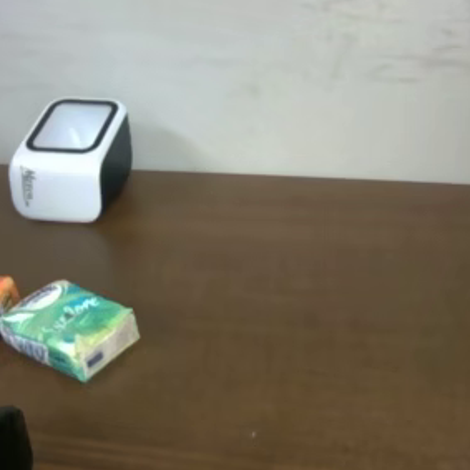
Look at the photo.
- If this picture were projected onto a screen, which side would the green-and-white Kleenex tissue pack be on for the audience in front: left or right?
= left
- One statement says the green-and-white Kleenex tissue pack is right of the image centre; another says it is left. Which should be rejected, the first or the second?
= the first
